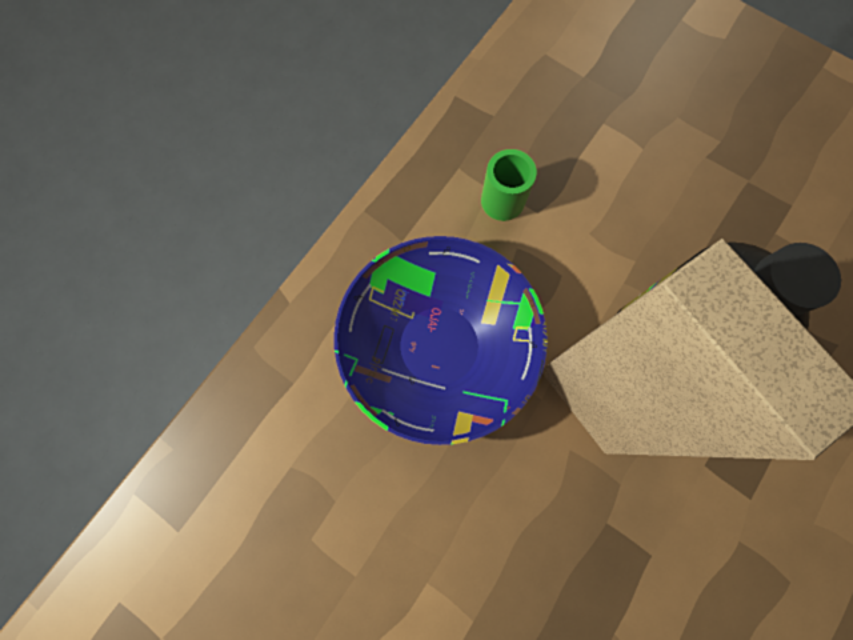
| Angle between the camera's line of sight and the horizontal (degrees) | 76 |
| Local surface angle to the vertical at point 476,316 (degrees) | 56 |
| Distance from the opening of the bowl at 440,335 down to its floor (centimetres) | 3.5 |
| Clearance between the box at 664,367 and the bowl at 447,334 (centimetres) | 0.4 |
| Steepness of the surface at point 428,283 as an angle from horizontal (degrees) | 37 |
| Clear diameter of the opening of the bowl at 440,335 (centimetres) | 13.6 |
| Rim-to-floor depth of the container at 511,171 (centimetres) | 4.0 |
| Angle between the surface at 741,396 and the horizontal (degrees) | 90 |
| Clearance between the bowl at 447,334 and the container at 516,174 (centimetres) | 3.8 |
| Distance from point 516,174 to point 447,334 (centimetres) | 13.0 |
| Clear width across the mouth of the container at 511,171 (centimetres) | 2.6 |
